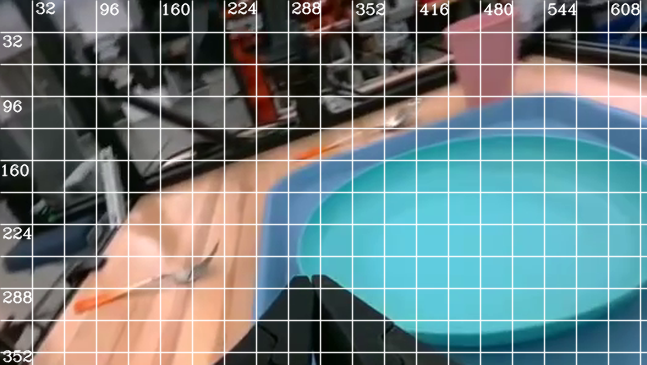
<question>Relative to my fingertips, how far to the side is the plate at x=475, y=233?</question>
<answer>15.9 cm right</answer>
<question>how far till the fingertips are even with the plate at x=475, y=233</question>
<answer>About 20.8 cm</answer>
